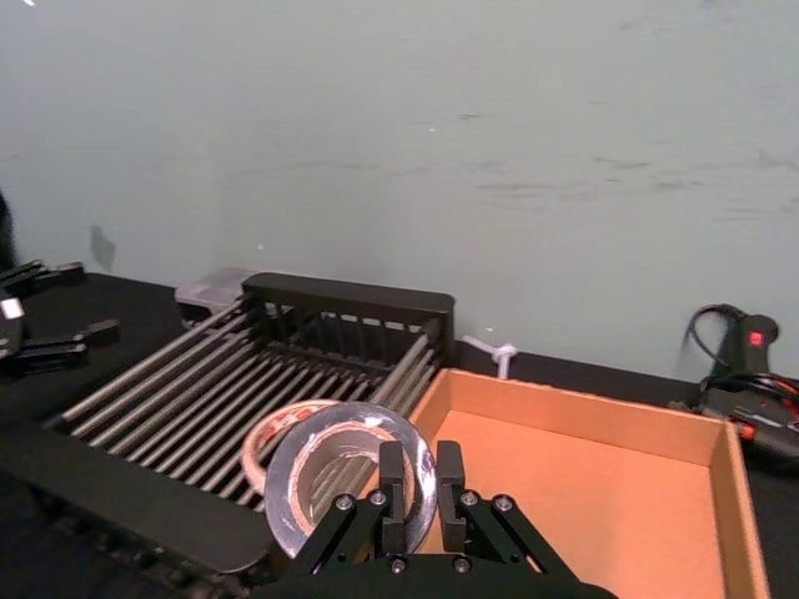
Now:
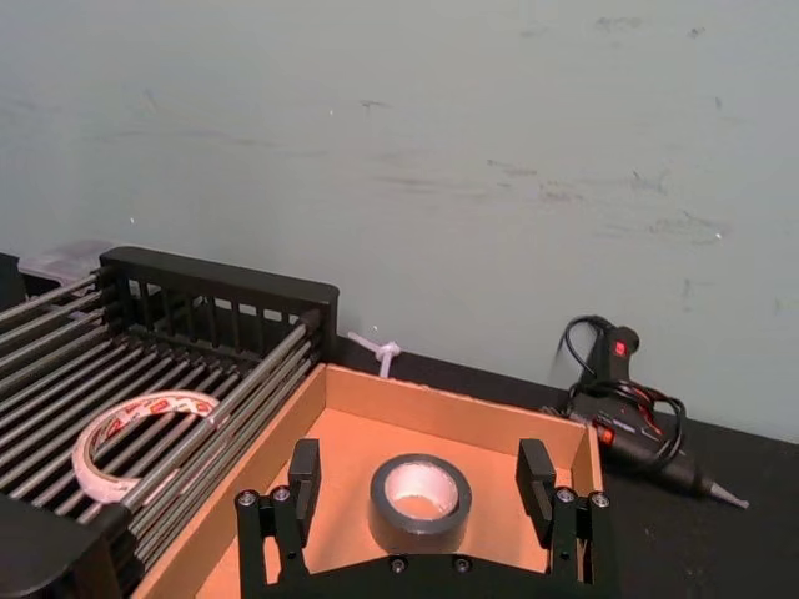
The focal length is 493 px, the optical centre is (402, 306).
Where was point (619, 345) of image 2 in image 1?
[755, 334]
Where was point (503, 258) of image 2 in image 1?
[617, 253]
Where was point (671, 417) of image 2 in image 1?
out of view
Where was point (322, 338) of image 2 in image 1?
[443, 345]
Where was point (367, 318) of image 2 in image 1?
[480, 320]
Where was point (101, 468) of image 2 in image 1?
[266, 468]
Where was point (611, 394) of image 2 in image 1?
[749, 388]
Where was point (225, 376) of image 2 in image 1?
[356, 384]
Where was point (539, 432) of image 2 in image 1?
[672, 429]
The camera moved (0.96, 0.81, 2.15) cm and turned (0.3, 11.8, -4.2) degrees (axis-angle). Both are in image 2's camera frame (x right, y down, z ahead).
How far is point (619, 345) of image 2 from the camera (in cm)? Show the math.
Match in image 1: (755, 334)
Lens distortion: small
Corrected for the turn = (755, 334) rotated by (-0.3, -11.8, 4.2) degrees = (617, 353)
Shift in y = 353 - 345 = 8 px, too small to triangulate
Depth by eye ≈ 38.0 cm
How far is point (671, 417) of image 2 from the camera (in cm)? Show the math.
Match in image 1: out of view, so can't triangulate
Depth by eye ≈ 40.7 cm
